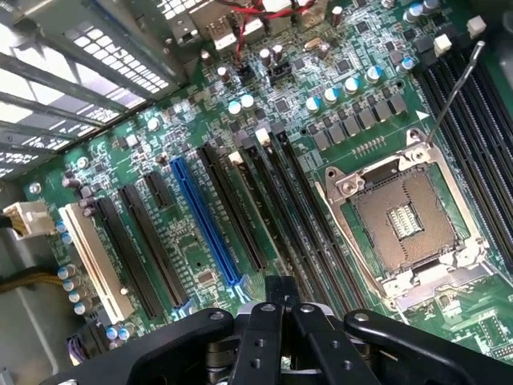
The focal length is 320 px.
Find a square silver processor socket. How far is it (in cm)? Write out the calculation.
Location: (401, 220)
Edges: (350, 249), (462, 192)
Size in the image = sqrt((462 - 350)^2 + (249 - 192)^2) = 126 px
Actual size ≈ 7.8 cm
Distance = focal length * actual size / size in the image = 320 * 7.8 / 126 = 19.8 cm
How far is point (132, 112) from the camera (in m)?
0.215
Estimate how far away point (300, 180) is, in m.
0.201
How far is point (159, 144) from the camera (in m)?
0.216
